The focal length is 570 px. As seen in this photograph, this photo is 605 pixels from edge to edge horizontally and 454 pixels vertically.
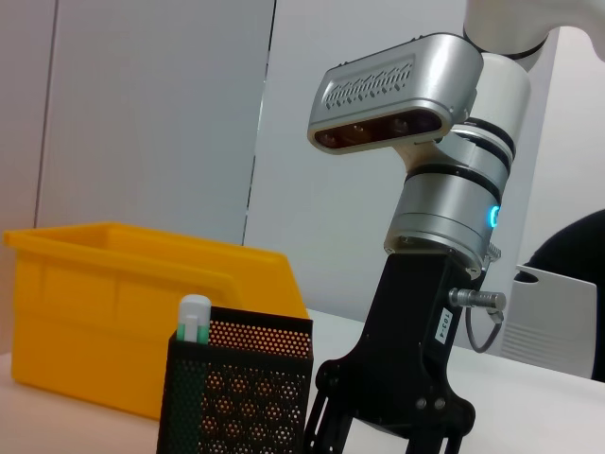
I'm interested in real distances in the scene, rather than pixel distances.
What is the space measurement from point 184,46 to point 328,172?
287 mm

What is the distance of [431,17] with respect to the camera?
2.675ft

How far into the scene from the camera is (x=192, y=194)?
29.60 inches

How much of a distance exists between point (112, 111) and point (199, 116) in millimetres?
162

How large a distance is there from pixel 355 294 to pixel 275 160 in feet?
0.79

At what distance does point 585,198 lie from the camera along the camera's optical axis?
75.20 inches

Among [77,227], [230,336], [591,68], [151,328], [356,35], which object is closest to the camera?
[230,336]

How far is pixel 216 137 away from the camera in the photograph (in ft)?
2.57

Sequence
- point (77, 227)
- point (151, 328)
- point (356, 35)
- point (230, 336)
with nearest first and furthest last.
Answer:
point (230, 336), point (151, 328), point (77, 227), point (356, 35)

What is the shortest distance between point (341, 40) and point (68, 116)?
45.1 cm

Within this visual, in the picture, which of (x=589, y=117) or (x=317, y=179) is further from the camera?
(x=589, y=117)

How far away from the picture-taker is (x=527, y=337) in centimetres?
159.3

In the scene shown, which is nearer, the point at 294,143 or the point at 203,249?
the point at 203,249

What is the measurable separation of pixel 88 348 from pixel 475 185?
300mm

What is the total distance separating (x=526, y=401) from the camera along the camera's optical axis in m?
0.58

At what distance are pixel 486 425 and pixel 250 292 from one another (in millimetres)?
238

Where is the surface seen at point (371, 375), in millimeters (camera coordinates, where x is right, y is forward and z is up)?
(40, 309, -78)

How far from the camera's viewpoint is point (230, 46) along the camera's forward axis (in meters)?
0.78

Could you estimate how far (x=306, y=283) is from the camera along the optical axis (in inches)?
34.89

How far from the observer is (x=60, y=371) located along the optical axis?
17.41 inches

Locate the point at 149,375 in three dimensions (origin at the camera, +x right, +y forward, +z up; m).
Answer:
(-0.107, 0.425, -0.106)

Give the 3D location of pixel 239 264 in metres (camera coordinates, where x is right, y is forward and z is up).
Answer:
(-0.052, 0.530, -0.032)

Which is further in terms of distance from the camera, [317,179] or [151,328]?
[317,179]
